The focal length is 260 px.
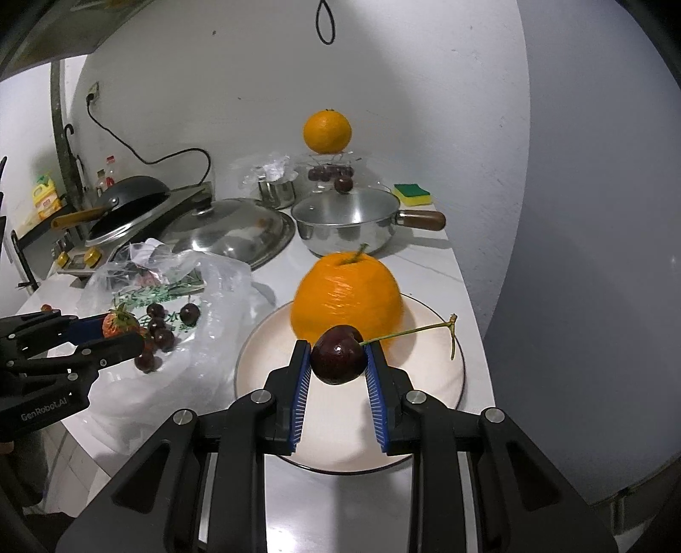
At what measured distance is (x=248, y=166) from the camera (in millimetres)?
646

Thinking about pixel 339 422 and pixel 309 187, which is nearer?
pixel 339 422

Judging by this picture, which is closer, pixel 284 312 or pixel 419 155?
pixel 284 312

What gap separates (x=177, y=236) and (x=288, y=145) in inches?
14.57

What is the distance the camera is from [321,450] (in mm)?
158

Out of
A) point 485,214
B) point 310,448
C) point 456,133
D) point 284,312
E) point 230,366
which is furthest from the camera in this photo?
point 485,214

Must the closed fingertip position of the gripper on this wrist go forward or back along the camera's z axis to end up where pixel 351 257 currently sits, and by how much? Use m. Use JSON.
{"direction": "forward", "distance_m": 0.072}

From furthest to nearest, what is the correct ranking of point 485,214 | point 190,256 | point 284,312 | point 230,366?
point 485,214 → point 190,256 → point 284,312 → point 230,366

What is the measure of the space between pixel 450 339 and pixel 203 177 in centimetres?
75.9

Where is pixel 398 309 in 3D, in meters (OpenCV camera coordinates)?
(0.046, 0.024, 0.193)

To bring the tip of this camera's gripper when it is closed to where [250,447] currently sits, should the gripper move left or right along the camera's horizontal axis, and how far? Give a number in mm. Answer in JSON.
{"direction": "left", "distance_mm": 23}

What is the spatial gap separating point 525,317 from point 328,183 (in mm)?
457

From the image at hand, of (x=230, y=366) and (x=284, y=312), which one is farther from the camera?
(x=284, y=312)

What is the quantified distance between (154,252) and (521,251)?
62.2 cm

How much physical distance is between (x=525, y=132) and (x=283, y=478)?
30.60 inches

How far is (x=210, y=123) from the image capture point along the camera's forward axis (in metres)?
0.582

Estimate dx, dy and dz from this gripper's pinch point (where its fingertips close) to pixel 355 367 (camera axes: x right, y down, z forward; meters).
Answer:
(0.007, 0.002, -0.021)

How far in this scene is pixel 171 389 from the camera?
0.689ft

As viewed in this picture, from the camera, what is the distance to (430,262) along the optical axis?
14.15 inches

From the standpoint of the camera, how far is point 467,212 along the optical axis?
24.15 inches

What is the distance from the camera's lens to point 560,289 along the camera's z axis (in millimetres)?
273

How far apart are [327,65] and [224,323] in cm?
59.6

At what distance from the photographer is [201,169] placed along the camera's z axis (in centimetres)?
66.7

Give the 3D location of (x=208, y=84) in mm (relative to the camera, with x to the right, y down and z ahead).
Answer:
(-357, -535, 511)

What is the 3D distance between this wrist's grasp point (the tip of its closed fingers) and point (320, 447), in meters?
0.091

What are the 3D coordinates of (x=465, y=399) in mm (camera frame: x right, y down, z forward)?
(109, 103, 187)

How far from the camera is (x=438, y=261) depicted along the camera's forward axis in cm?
36.0
